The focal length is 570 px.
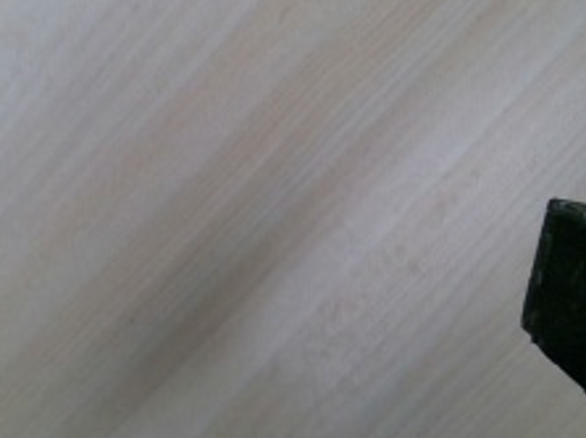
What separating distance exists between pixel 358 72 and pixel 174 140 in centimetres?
6.3

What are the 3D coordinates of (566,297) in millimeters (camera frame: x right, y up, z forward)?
(40, -12, 92)

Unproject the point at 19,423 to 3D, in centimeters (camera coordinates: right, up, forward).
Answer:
(-8.4, -6.3, 16.5)

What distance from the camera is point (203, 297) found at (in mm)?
176

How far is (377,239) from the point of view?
18.7 cm

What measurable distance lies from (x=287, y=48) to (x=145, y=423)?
0.126 m

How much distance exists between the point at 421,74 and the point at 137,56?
0.297 feet

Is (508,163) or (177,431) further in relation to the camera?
(508,163)

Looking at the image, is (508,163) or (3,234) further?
(508,163)

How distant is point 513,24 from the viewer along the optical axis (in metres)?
0.196

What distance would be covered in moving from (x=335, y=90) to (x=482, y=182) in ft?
0.183

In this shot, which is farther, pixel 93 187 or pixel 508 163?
pixel 508 163

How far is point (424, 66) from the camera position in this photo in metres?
0.191

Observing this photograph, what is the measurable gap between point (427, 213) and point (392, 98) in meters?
0.038

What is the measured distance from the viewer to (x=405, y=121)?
18.9 centimetres

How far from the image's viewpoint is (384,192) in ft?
0.615

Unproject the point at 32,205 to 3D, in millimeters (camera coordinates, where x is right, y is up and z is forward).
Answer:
(-81, 4, 167)

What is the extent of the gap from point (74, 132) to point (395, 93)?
0.102 m

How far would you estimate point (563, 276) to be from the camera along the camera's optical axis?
9.1 cm

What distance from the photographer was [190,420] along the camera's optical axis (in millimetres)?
175

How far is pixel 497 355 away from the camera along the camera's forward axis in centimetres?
19.3
